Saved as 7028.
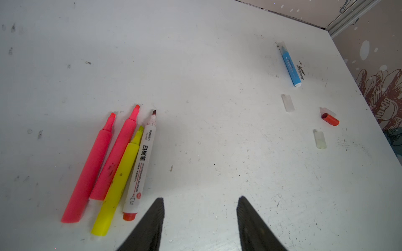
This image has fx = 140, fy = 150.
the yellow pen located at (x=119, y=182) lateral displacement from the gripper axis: left: 92 millimetres
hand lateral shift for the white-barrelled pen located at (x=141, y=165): left: 71 millimetres
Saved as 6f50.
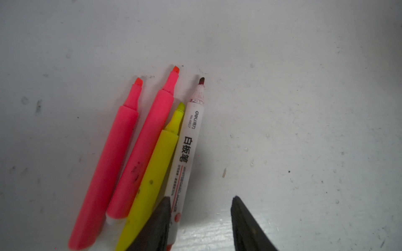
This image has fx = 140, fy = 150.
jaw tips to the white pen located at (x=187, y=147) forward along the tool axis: 30 millimetres
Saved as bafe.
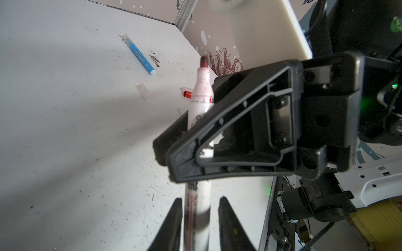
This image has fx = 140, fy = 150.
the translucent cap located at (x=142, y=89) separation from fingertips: 293 millimetres
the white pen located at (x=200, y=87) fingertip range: 71 millimetres
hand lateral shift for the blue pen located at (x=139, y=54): left: 155 millimetres
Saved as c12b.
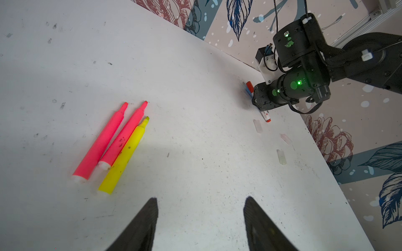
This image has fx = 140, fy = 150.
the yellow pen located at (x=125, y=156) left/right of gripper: left
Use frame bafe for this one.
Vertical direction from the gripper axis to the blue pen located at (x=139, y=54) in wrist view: up
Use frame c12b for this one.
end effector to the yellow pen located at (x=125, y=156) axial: 90 millimetres
